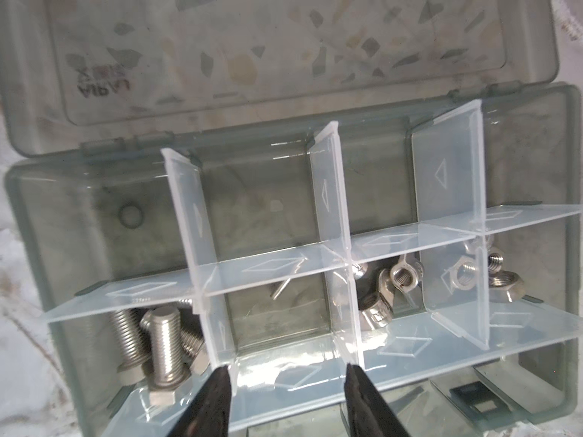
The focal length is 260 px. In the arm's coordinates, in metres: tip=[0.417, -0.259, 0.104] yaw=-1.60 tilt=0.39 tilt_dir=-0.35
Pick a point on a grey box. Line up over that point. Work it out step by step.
Grey box: pixel (571, 188)
Where the gripper would land: (271, 299)
Offset right in the picture ≈ 0.173 m
Offset up in the picture ≈ 0.072 m
Picture right, in the arm's axes = (cos(yaw), sin(yaw)) = (cos(-1.60), sin(-1.60)) = (-0.029, -1.000)
Picture up, in the arm's axes = (-sin(yaw), cos(yaw)) = (1.000, -0.029)
Move = offset right × picture right + offset up × picture up = 0.173 × (-0.029, -1.000) + 0.072 × (1.000, -0.029) = (0.067, -0.175) m
Target = tip + move = (0.417, -0.259) + (0.067, -0.175) = (0.484, -0.434) m
Distance to move = √(0.067² + (-0.175)²) = 0.187 m
Lined up before moving (within 0.02 m)? 0.187 ≥ 0.02, so no
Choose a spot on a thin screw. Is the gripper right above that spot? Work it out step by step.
Thin screw: pixel (280, 290)
Where the gripper would land: (271, 299)
Offset right in the picture ≈ 0.007 m
Offset up in the picture ≈ 0.006 m
Picture right, in the arm's axes = (cos(yaw), sin(yaw)) = (cos(-1.60), sin(-1.60)) = (-0.029, -1.000)
Picture up, in the arm's axes = (-sin(yaw), cos(yaw)) = (1.000, -0.029)
Move = offset right × picture right + offset up × picture up = 0.007 × (-0.029, -1.000) + 0.006 × (1.000, -0.029) = (0.006, -0.007) m
Target = tip + move = (0.417, -0.259) + (0.006, -0.007) = (0.423, -0.266) m
Distance to move = √(0.006² + (-0.007)²) = 0.009 m
Lined up (within 0.02 m)? 0.009 < 0.02, so yes
